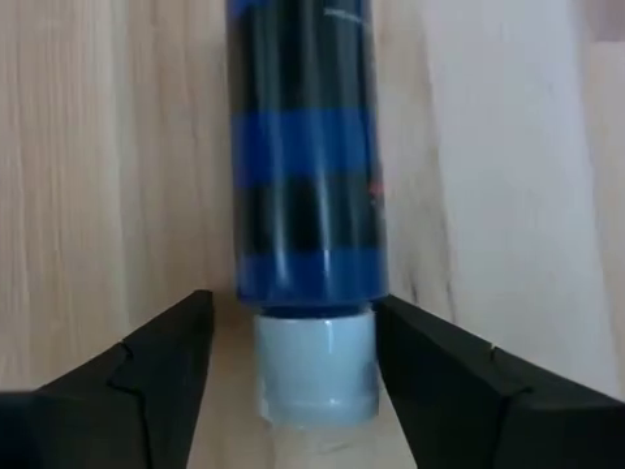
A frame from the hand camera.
From fingertips to the small blue paint bottle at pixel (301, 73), what's the distance?
A: 8.7 cm B: 5.7 cm

B

Robot, how far are your fingertips from the white cap?
A: 8.6 cm B: 4.8 cm C: 2.7 cm

C

